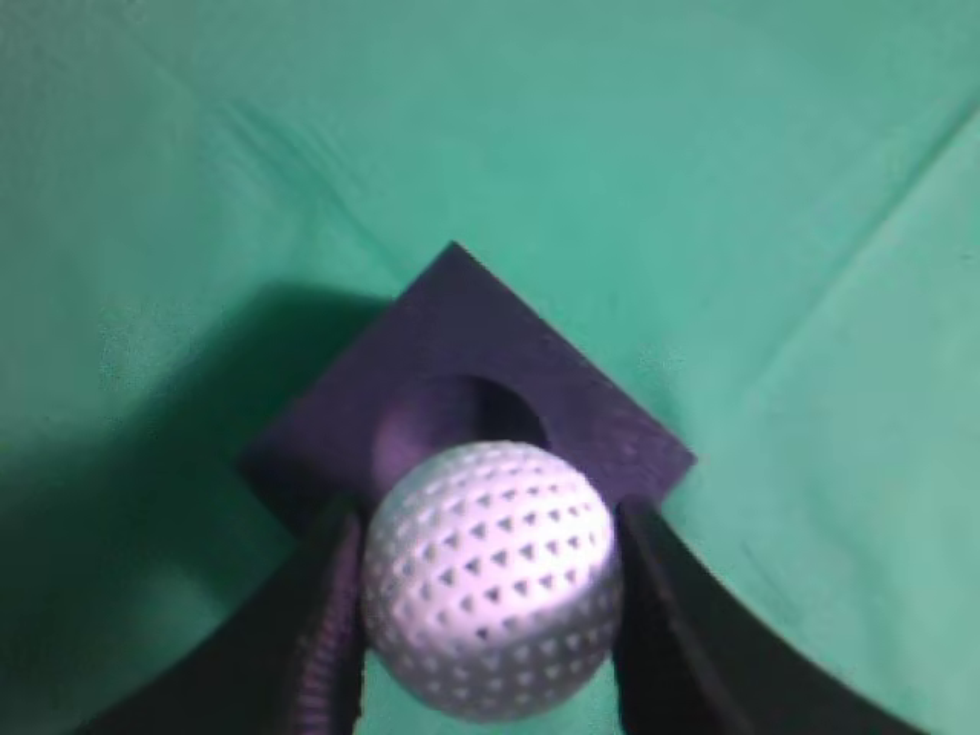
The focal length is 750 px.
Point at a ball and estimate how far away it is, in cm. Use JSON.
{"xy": [490, 574], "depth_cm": 9.7}
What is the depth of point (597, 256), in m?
0.283
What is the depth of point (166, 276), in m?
0.290
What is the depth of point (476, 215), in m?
0.289
